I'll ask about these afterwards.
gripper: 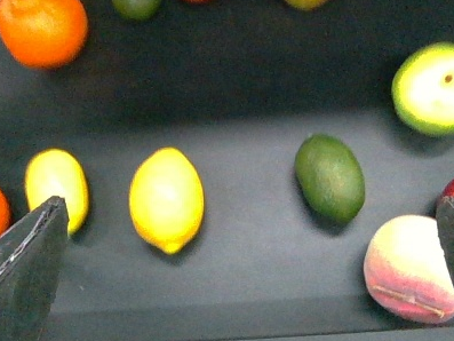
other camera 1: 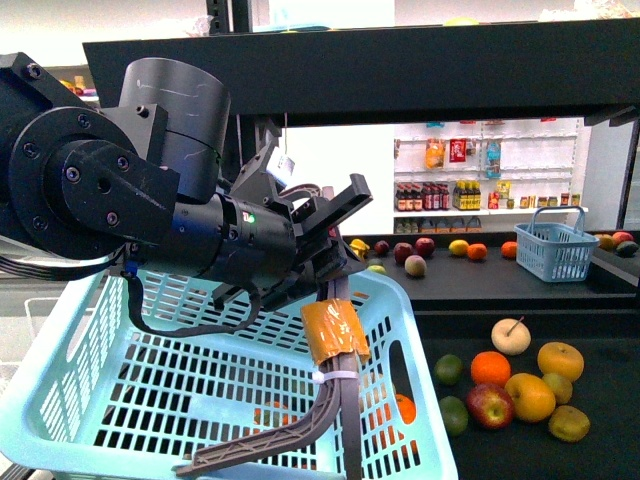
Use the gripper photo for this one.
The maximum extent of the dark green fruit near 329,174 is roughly 3.3 in.
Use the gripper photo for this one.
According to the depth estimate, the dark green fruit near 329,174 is 15.5 in from the camera.
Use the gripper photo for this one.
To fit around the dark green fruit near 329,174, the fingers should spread 2.2 in.
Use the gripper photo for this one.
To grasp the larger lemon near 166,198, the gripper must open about 3.0 in.
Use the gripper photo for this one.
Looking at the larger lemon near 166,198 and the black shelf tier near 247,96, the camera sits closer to the larger lemon.
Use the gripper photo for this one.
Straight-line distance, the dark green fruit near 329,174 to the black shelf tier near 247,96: 5.2 in.
